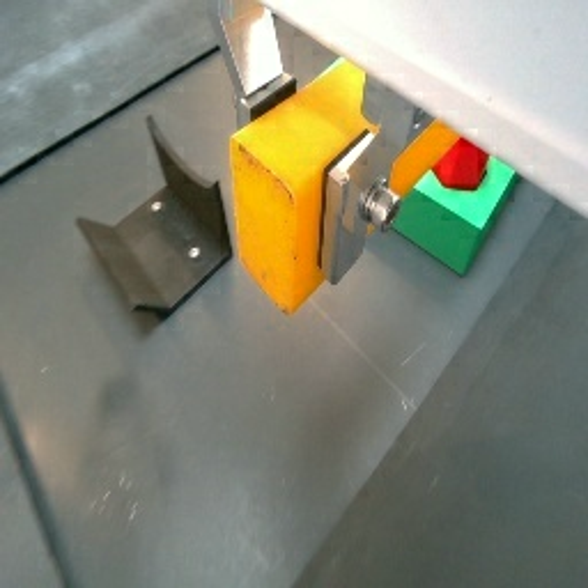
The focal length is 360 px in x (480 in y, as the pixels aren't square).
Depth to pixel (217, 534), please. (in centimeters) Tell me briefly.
Around 25.5cm.
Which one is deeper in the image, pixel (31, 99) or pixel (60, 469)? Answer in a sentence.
That would be pixel (31, 99).
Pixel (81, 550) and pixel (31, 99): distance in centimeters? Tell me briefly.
43.4cm or so.
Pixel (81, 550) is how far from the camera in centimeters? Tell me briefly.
Looks like 25.6cm.
